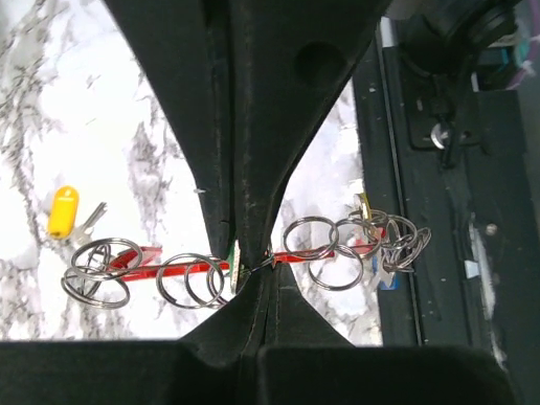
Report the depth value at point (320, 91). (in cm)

about 6.8 centimeters

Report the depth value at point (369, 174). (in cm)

about 39.2 centimeters

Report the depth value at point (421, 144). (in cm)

about 38.7 centimeters

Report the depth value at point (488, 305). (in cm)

about 35.7 centimeters

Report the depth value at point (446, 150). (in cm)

about 38.3 centimeters

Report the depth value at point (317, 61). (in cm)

about 6.4 centimeters

